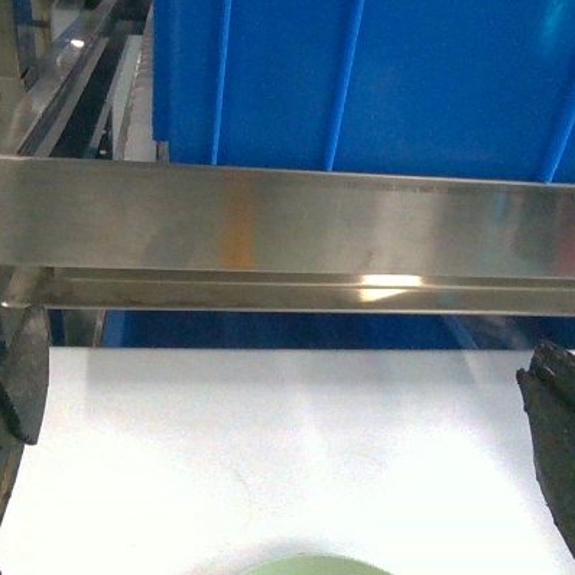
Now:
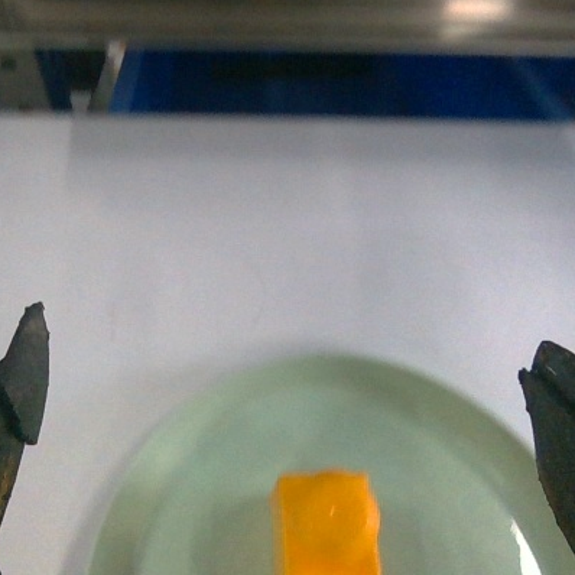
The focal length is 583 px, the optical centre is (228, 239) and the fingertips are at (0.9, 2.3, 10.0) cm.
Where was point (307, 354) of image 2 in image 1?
[293, 557]
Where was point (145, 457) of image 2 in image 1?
out of view
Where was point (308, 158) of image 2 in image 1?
[275, 382]
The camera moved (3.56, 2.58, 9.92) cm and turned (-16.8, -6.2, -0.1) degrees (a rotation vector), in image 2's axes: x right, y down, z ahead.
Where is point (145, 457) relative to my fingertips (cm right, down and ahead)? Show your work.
Same point in image 1: out of view, so can't triangulate
Depth by eye ≈ 22.6 cm
Right of the camera = (x - centre x) × depth / focal length = (145 - 228) × 22.6 / 583 = -3.2 cm
Down from the camera = (y - centre y) × depth / focal length = (457 - 239) × 22.6 / 583 = 8.5 cm
From the fingertips = (right, down, depth) - fingertips = (-3.2, 8.5, 22.6) - (0.9, 2.3, 10.0) = (-4.1, 6.2, 12.6) cm
Between the fingers? no
